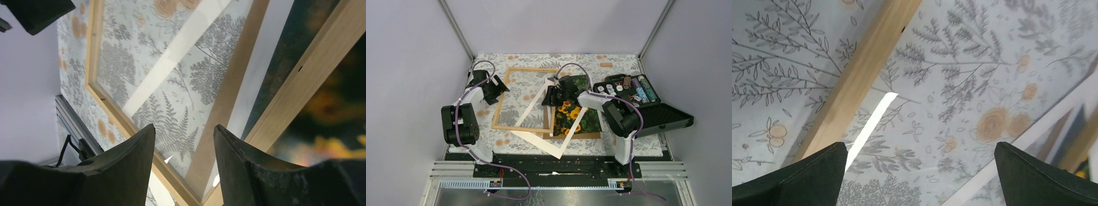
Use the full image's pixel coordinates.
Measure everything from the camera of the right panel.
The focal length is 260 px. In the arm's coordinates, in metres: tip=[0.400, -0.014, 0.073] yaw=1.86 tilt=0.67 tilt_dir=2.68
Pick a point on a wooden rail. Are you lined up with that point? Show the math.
Wooden rail: pixel (868, 56)
Going straight down, the gripper lands at: (885, 108)
Error right in the image ≈ -0.014 m
Error up in the image ≈ 0.044 m
Image right, in the arm's axes = (cos(yaw), sin(yaw)) = (cos(1.86), sin(1.86)) = (-0.285, 0.958)
Image up, in the arm's axes = (-sin(yaw), cos(yaw)) = (-0.958, -0.285)
Move = error right × image right + error up × image up = -0.014 × (-0.285, 0.958) + 0.044 × (-0.958, -0.285) = (-0.038, -0.026) m
Target = tip + move = (0.400, -0.014) + (-0.038, -0.026) = (0.362, -0.040) m
Distance to move = √((-0.038)² + (-0.026)²) = 0.046 m
Lined up (within 0.02 m)? 0.046 ≥ 0.02, so no
